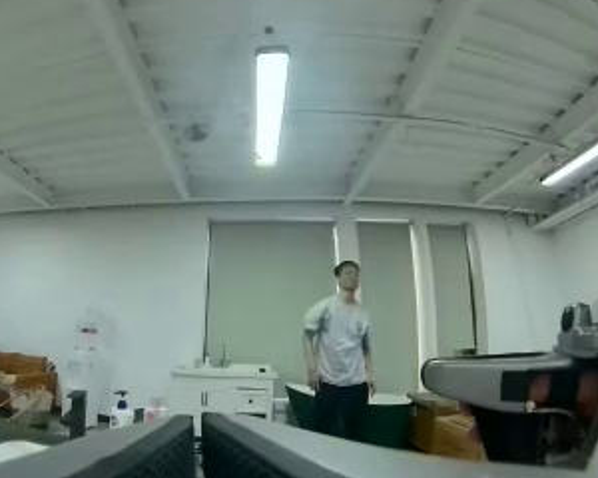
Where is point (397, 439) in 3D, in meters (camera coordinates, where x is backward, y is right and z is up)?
(-2.572, 1.023, -1.794)

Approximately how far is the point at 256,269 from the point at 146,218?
1462mm

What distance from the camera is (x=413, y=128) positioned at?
2.702 meters

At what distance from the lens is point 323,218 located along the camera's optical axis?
3.706 meters

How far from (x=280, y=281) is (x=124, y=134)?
2.255m

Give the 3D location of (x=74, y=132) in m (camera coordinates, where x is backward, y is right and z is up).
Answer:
(-2.092, -1.896, 1.016)

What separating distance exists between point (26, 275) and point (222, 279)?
8.395ft

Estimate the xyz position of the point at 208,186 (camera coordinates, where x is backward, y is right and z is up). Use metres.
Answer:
(-3.282, -0.993, 0.612)

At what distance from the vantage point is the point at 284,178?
11.173 ft

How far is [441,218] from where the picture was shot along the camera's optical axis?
13.075ft

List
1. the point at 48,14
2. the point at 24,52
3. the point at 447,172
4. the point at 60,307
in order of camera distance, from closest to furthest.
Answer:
the point at 48,14
the point at 24,52
the point at 60,307
the point at 447,172

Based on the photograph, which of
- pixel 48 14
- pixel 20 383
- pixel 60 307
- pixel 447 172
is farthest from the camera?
pixel 447 172

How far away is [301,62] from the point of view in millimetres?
1916

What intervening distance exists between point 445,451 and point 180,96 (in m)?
3.349

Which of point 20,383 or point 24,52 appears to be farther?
point 20,383

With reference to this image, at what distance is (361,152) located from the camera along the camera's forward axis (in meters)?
3.022

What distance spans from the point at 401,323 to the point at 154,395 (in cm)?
290.7

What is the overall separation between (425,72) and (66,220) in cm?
396.8

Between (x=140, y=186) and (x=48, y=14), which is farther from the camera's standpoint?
(x=140, y=186)

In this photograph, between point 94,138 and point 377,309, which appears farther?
point 377,309

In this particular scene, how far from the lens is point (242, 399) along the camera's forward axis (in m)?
2.463

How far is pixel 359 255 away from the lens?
3677mm

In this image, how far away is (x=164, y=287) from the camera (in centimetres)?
308.4
